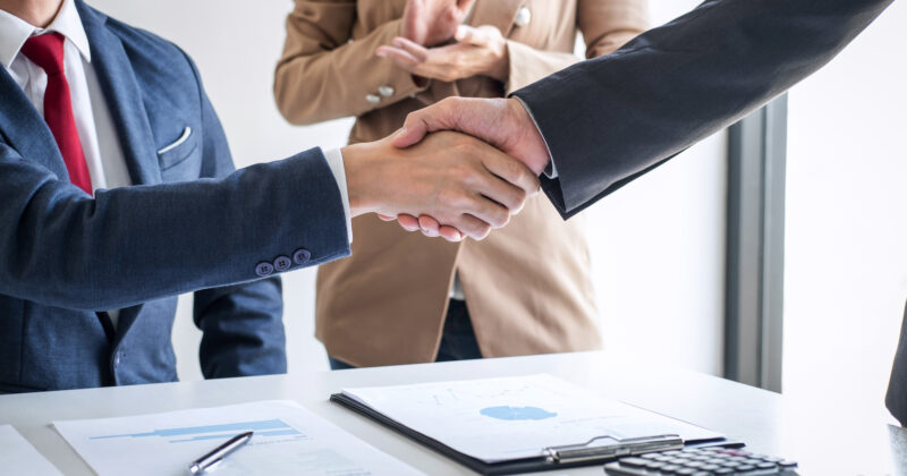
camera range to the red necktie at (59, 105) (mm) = 1573
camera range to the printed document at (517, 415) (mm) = 1297
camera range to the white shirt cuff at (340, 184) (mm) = 1374
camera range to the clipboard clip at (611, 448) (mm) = 1172
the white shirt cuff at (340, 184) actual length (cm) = 9.7
